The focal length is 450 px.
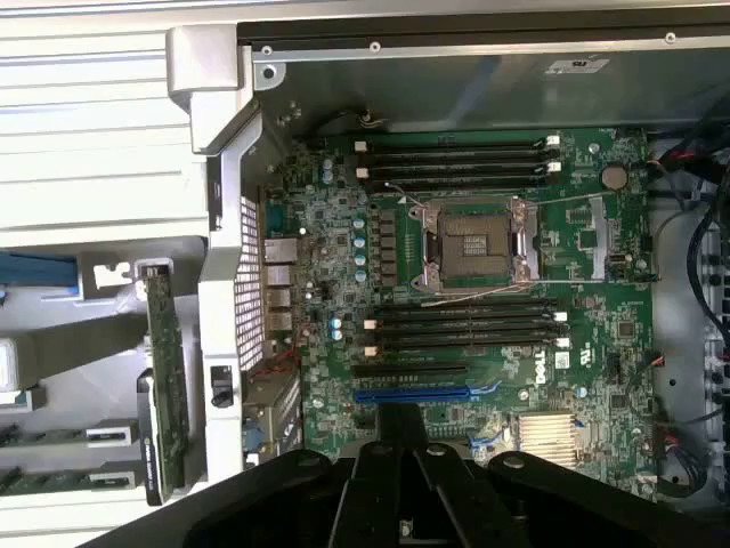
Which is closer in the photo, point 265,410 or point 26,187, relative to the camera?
point 265,410

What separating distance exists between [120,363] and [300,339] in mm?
154

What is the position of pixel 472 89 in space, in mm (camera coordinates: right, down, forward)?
(68, -119, 280)

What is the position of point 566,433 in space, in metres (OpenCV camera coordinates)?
(0.161, 0.122, 0.354)

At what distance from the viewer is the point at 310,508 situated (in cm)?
9.5

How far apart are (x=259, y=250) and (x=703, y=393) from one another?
1.207ft

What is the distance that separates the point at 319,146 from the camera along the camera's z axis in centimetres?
35.6

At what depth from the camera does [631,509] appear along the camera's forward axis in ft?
0.271

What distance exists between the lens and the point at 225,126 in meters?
0.211

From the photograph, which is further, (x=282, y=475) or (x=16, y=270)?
(x=16, y=270)

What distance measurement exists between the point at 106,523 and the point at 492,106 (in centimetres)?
46.1

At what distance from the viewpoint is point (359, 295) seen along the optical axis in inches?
14.13

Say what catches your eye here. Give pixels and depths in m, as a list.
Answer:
- motherboard (569, 227): 0.356 m
- ram (56, 435): 0.370 m
- upright expansion card (164, 389): 0.314 m

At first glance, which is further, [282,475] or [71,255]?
[71,255]

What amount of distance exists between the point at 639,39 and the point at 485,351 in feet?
0.748

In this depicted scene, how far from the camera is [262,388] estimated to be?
0.927ft

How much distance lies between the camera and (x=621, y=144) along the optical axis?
0.355 meters

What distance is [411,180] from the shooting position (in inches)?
14.00
